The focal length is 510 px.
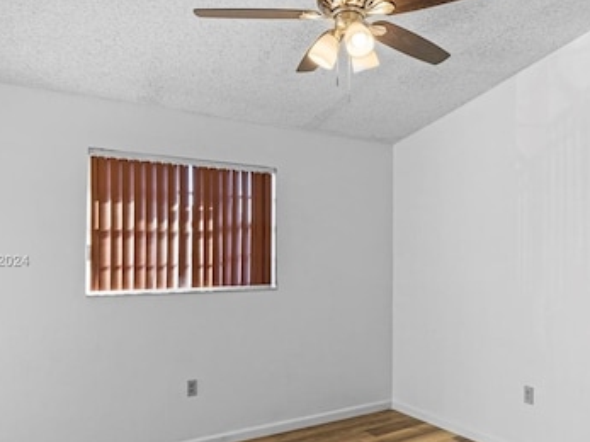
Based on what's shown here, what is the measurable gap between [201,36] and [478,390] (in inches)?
118

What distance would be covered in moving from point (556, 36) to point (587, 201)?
1.02 m

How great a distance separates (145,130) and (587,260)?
9.74 feet

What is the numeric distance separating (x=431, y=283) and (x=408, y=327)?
1.61 feet

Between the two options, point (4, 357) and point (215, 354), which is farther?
point (215, 354)

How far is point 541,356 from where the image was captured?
318 cm

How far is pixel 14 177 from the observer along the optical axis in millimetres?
3279

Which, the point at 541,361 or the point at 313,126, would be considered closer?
the point at 541,361

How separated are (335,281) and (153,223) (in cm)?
151

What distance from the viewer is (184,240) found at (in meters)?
3.76

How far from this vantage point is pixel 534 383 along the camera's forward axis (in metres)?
3.21

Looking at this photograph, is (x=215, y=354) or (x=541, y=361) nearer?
(x=541, y=361)

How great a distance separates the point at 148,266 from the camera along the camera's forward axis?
11.8 feet

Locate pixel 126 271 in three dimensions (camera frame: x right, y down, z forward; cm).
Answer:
(-109, 34, 354)

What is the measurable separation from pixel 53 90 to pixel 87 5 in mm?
924

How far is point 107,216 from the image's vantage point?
11.6 feet

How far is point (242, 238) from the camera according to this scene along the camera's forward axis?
397 cm

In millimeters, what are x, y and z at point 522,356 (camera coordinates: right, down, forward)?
(1562, 925, 3302)

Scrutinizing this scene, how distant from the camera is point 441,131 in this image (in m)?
4.10

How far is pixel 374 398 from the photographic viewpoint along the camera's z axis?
4.38 metres

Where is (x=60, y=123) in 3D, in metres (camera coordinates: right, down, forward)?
(-1.41, -0.58, 3.41)
